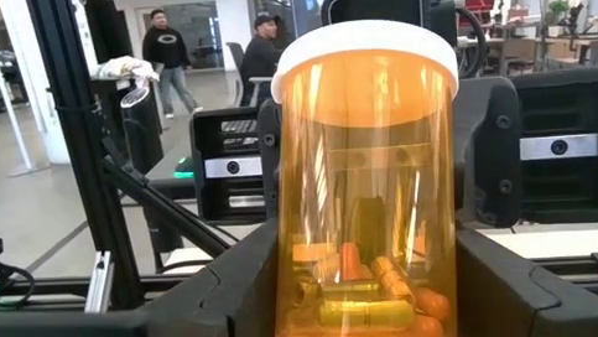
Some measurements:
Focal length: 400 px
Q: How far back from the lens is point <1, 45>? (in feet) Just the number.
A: 13.4
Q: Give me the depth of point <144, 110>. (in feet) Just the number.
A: 5.9
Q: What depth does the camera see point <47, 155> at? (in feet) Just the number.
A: 12.7
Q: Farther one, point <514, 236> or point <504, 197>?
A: point <514, 236>
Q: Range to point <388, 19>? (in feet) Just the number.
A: 0.6
